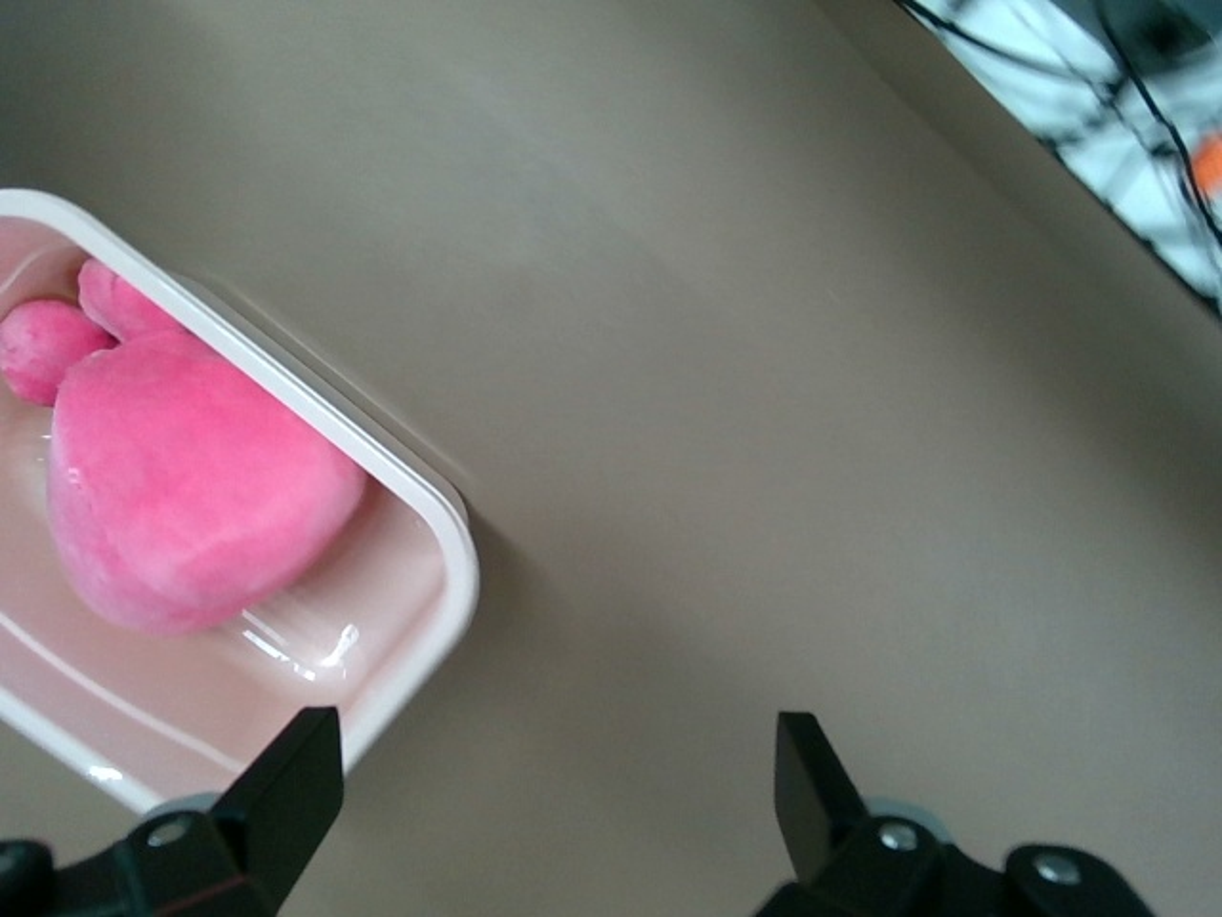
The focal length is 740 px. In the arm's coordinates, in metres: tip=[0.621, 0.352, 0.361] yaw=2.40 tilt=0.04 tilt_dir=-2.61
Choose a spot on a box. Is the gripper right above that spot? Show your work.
Box: pixel (159, 717)
Where the gripper would land: (590, 505)
Error right in the picture ≈ -0.253 m
Error up in the picture ≈ -0.109 m
Picture right, in the arm's axes = (cos(yaw), sin(yaw)) = (cos(2.40), sin(2.40)) = (-0.737, 0.675)
Picture up, in the arm's axes = (-sin(yaw), cos(yaw)) = (-0.675, -0.737)
Move = error right × picture right + error up × picture up = -0.253 × (-0.737, 0.675) + (-0.109) × (-0.675, -0.737) = (0.260, -0.090) m
Target = tip + move = (0.621, 0.352) + (0.260, -0.090) = (0.881, 0.262) m
Length of the move = √(0.260² + (-0.090)²) = 0.275 m
Lined up (within 0.02 m)? 0.275 ≥ 0.02, so no
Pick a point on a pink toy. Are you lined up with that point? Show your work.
Pink toy: pixel (48, 335)
Where the gripper would land: (590, 505)
Error right in the picture ≈ -0.309 m
Error up in the picture ≈ 0.114 m
Picture right, in the arm's axes = (cos(yaw), sin(yaw)) = (cos(2.40), sin(2.40)) = (-0.737, 0.675)
Picture up, in the arm's axes = (-sin(yaw), cos(yaw)) = (-0.675, -0.737)
Move = error right × picture right + error up × picture up = -0.309 × (-0.737, 0.675) + 0.114 × (-0.675, -0.737) = (0.151, -0.293) m
Target = tip + move = (0.621, 0.352) + (0.151, -0.293) = (0.772, 0.059) m
Length of the move = √(0.151² + (-0.293)²) = 0.330 m
Lined up (within 0.02 m)? 0.330 ≥ 0.02, so no
